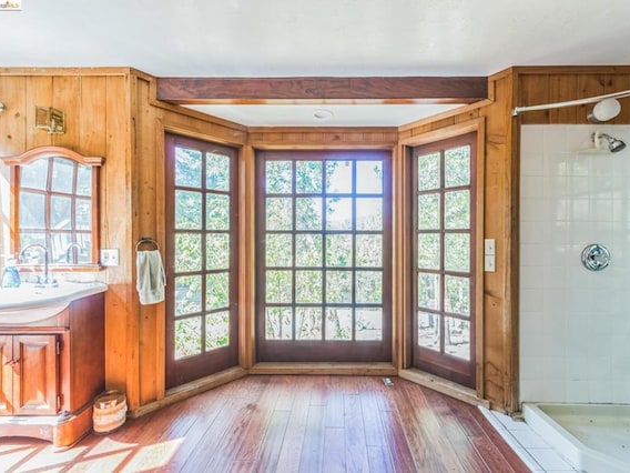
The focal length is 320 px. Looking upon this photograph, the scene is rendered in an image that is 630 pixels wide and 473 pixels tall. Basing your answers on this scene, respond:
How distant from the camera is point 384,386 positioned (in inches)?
98.5

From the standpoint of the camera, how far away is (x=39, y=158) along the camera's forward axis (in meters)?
2.13

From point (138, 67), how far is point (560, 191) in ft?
9.35

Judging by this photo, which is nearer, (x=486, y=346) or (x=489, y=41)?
(x=489, y=41)

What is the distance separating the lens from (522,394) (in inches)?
78.5

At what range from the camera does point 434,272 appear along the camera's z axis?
2.58 metres

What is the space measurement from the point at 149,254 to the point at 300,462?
60.9 inches

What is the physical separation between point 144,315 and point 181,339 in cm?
41

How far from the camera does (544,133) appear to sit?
78.1 inches

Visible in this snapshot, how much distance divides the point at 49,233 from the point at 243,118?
1563 mm

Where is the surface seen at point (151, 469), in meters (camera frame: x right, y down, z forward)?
(-0.84, 1.20, 1.69)

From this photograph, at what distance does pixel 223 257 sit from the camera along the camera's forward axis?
276 cm

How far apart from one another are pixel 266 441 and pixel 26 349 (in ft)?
4.71

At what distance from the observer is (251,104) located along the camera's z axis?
227 cm

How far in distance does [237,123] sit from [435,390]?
2696 millimetres

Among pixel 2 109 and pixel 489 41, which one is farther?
pixel 2 109

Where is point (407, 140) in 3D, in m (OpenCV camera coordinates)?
(0.80, -0.82, 2.67)

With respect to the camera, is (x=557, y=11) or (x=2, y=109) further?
(x=2, y=109)

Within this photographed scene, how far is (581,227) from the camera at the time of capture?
1957 mm

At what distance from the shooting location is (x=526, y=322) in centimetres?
200

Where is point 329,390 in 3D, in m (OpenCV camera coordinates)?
(0.12, 1.19, 2.46)
